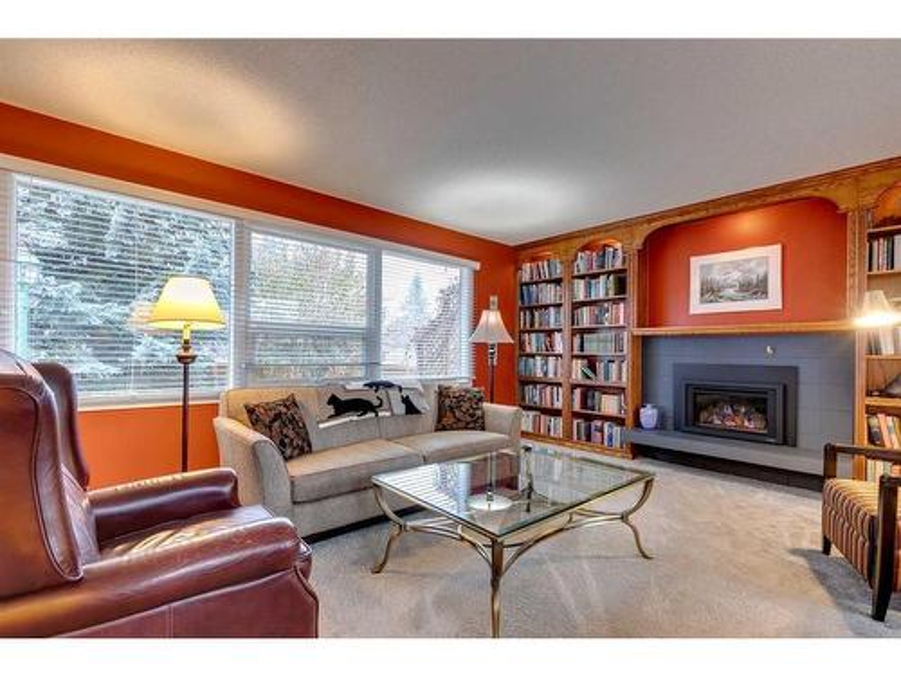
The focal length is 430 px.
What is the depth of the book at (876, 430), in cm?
290.8
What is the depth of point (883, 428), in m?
2.870
